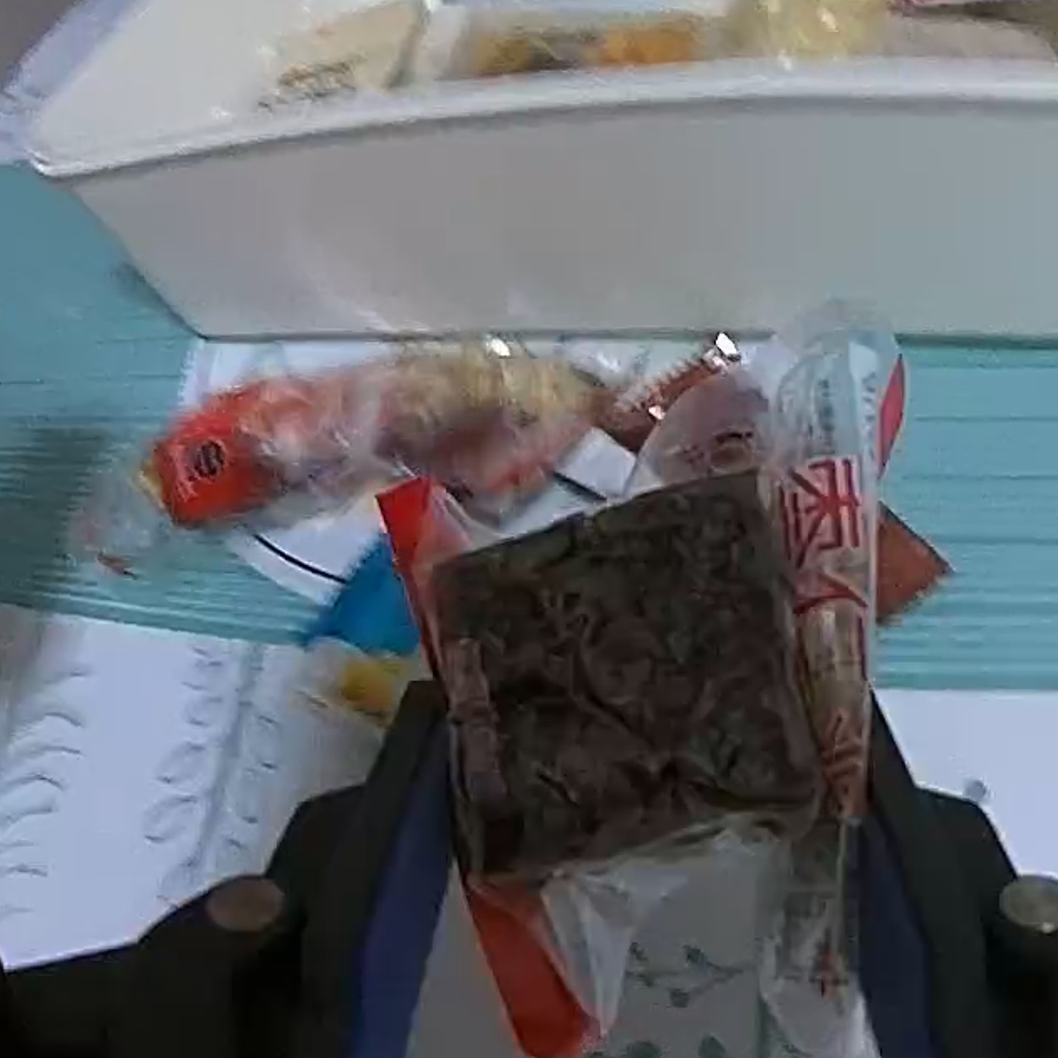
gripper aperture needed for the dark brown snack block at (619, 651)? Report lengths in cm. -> 3.7 cm
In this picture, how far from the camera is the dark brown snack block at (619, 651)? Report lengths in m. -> 0.108 m
